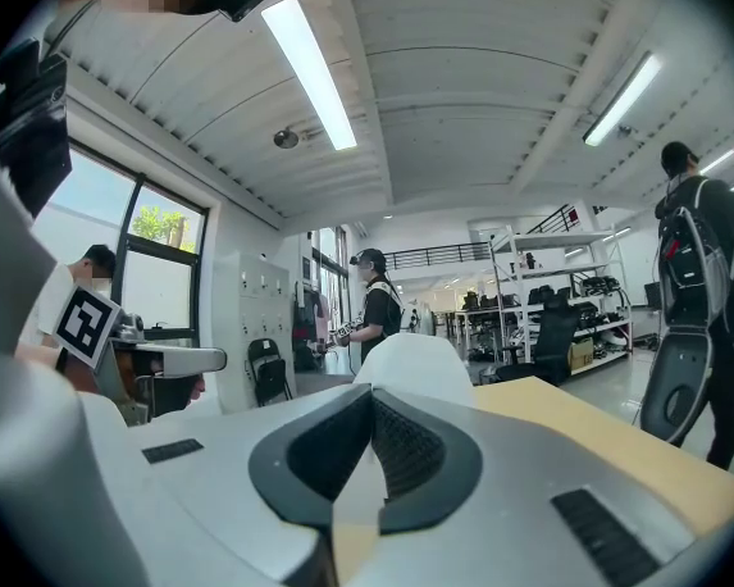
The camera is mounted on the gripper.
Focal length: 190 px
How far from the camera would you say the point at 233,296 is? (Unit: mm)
1698 mm.

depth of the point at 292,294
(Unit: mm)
3206 mm.

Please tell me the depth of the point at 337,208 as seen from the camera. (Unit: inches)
109.5 in.

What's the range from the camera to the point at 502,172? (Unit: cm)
205.9 cm.

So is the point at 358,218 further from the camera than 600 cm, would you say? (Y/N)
N.

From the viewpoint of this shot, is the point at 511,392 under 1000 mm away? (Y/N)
Y.

